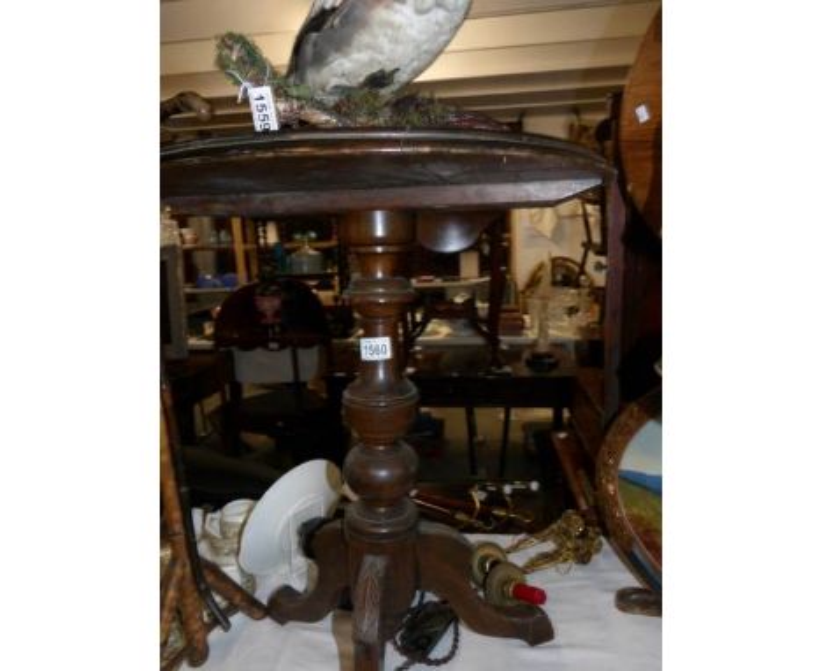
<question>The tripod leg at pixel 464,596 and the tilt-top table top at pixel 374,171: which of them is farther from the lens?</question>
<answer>tripod leg</answer>
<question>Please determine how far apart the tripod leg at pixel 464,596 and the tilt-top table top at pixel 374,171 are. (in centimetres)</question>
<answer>67.5</answer>
